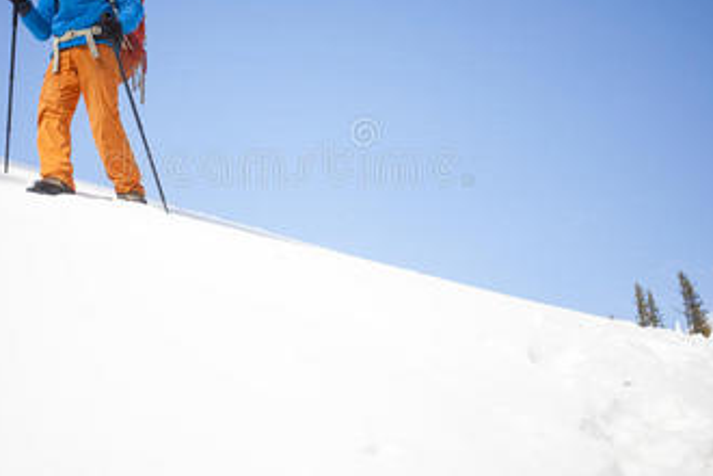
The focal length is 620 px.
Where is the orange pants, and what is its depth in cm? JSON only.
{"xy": [100, 117], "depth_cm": 364.6}
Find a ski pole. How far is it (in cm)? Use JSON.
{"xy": [11, 83], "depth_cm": 406.0}
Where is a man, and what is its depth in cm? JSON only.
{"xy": [83, 55], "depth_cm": 368.4}
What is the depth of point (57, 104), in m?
3.638
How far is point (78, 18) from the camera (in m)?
3.736
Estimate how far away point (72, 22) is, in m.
3.738
